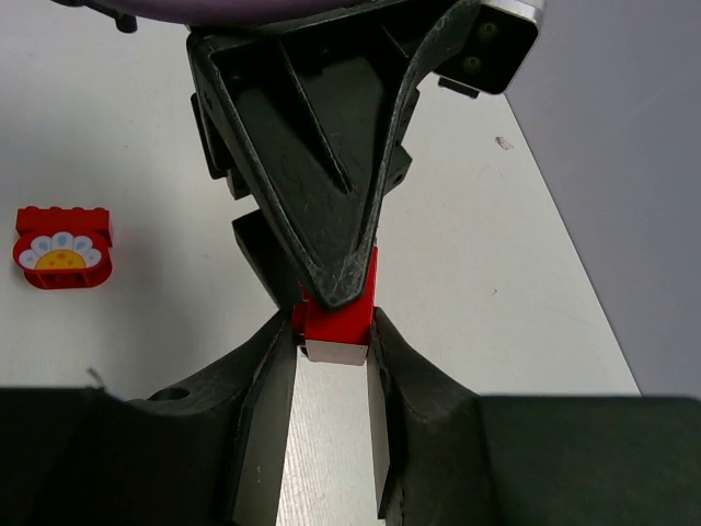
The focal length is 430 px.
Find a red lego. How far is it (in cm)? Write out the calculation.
Position in the image: (61, 247)
Opposite edges: (62, 209), (62, 288)
Span in pixels = 288 − 209 = 79 px
Real span ≈ 6.4 cm
Depth = focal length × real span / span in pixels = 430 × 6.4 / 79 = 34.8 cm
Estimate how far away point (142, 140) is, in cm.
43.8
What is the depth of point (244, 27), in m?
0.124
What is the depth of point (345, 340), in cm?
12.5
